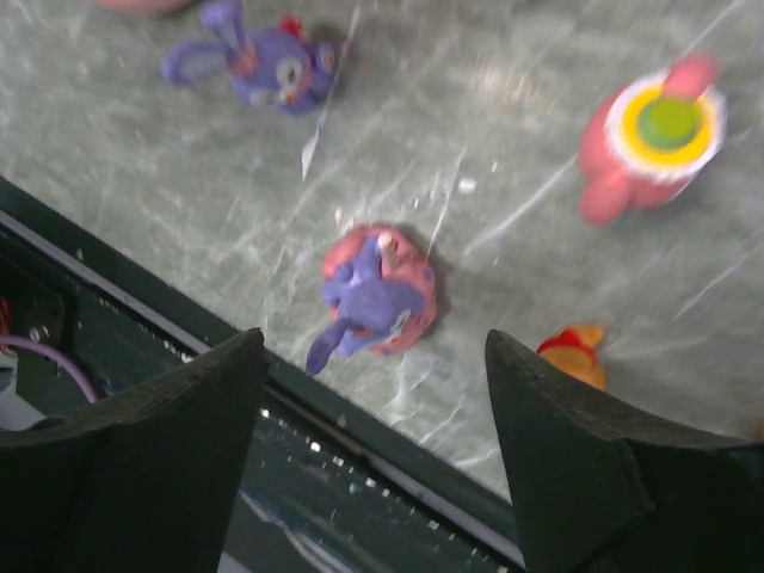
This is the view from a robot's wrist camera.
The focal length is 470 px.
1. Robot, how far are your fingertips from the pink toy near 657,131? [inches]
4.2 inches
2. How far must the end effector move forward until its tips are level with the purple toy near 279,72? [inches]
4.6 inches
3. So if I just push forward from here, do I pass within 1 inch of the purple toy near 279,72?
no
